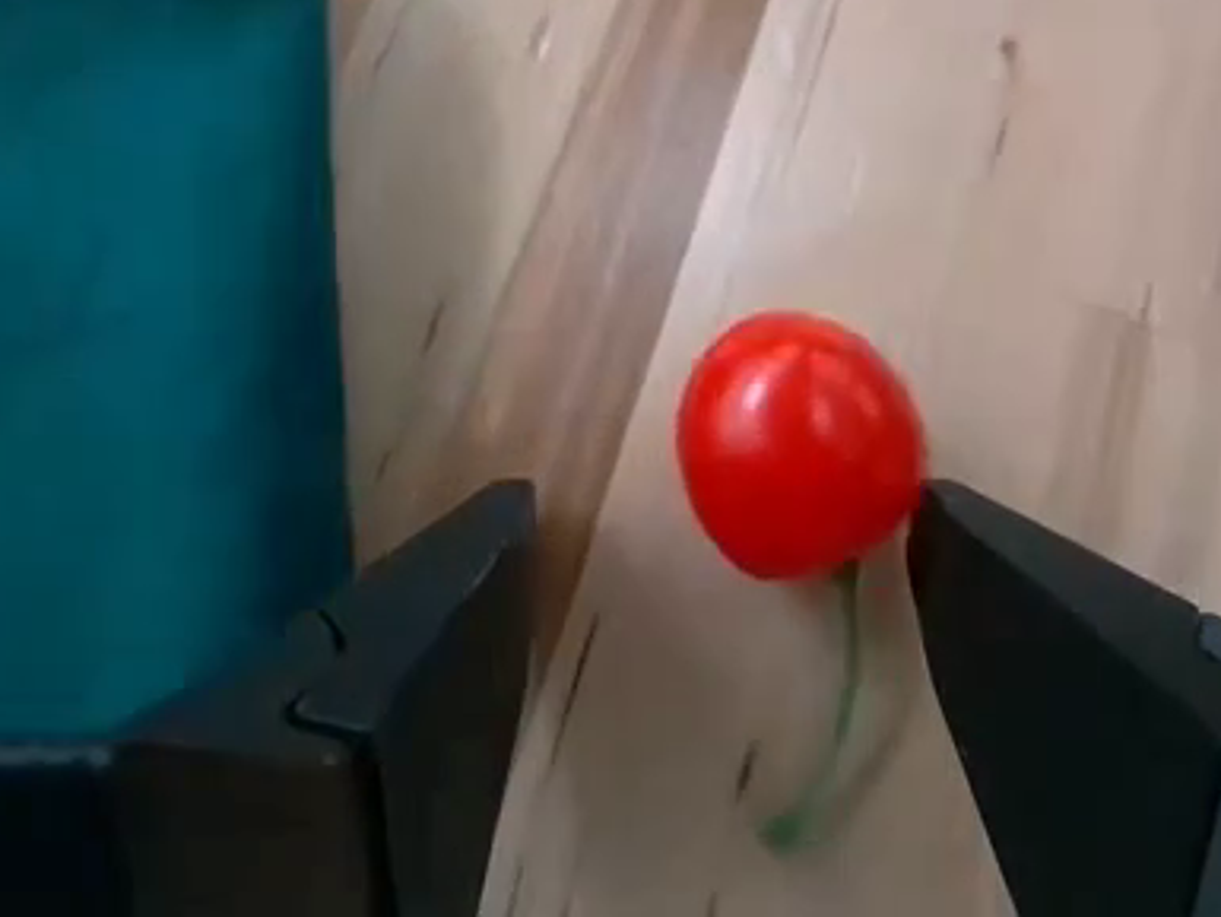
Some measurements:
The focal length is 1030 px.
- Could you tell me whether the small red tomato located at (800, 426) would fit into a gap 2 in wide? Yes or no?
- yes
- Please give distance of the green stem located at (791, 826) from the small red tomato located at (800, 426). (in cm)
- 4.4 cm
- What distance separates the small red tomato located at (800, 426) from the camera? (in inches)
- 4.0 in
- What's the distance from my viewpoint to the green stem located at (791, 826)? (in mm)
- 109 mm
